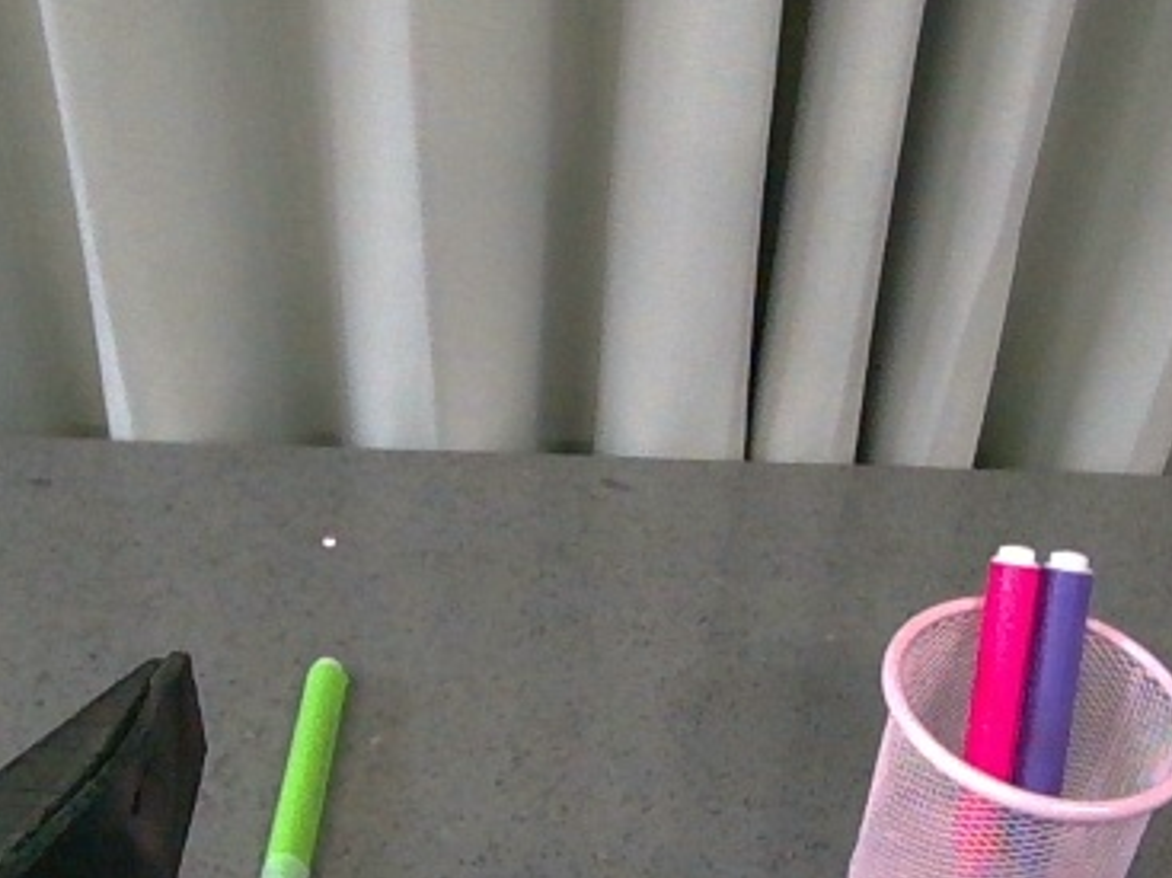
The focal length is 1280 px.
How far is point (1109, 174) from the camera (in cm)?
61.7
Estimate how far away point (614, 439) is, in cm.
68.2
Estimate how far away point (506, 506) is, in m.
0.628
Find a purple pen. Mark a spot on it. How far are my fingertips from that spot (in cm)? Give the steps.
Where the fingertips would meet: at (698, 712), depth ~ 10.2 cm
Purple pen: at (1068, 576), depth ~ 36.4 cm
Forward = object depth - fingertip depth = 36.4 - 10.2 = 26.2 cm
Right of the fingertips ~ 12.9 cm
Down from the fingertips ~ 1.7 cm
Straight-line distance = sqrt(forward**2 + right**2 + down**2) = sqrt(26.2**2 + 12.9**2 + 1.7**2) = 29.3 cm
